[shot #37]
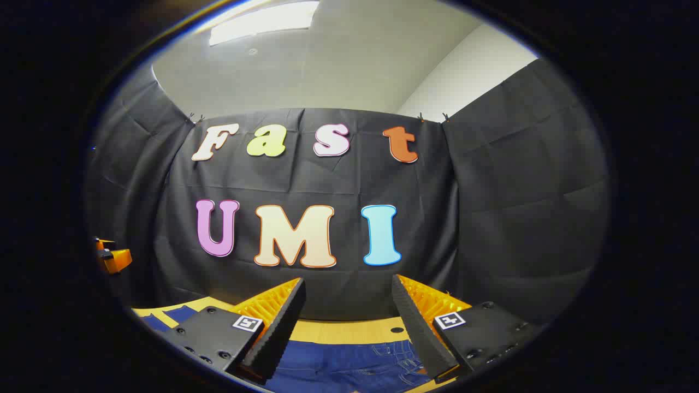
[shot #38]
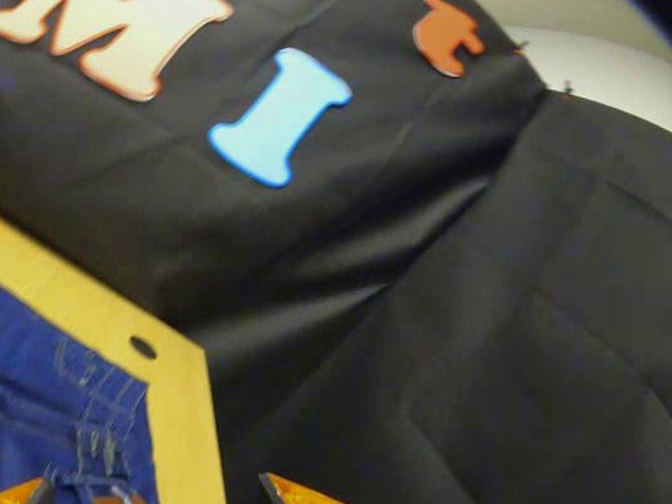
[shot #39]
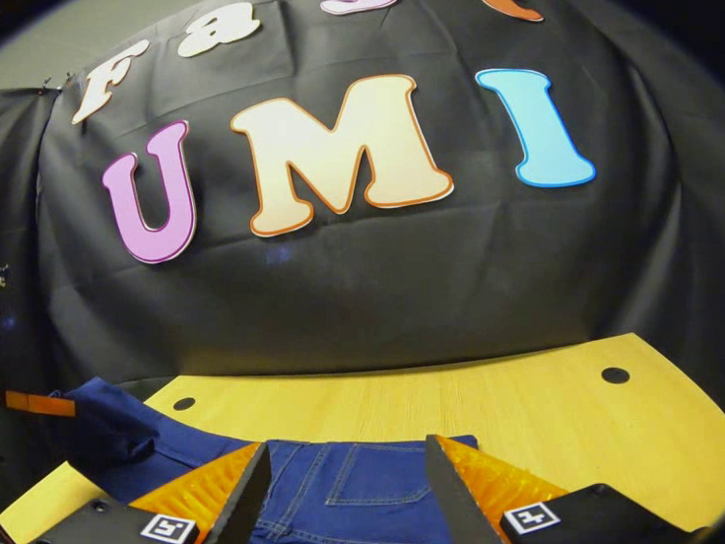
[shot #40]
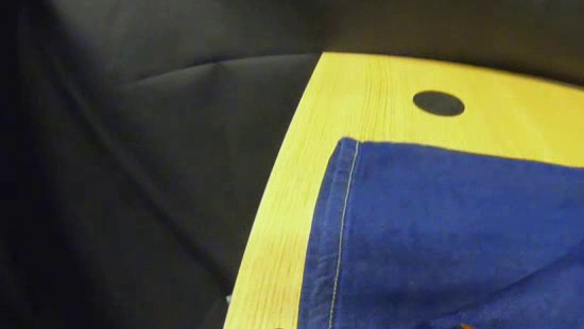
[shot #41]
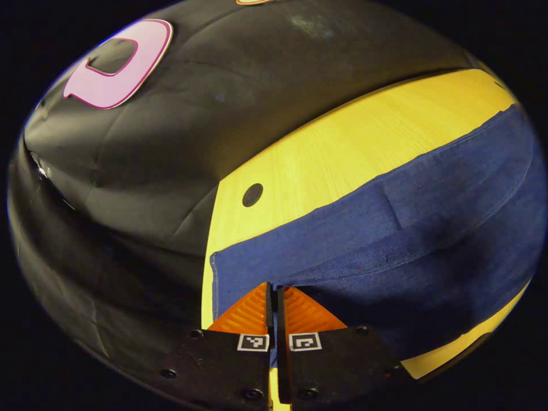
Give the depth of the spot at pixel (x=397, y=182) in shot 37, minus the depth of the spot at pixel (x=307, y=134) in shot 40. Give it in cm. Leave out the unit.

56

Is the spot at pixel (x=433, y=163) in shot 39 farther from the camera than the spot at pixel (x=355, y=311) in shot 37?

No

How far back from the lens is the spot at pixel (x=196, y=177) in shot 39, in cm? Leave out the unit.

55

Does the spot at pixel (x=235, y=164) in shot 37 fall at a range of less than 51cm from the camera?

No

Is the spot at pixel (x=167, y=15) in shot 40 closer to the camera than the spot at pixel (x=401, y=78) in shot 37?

Yes

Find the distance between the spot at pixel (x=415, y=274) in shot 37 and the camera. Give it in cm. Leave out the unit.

72

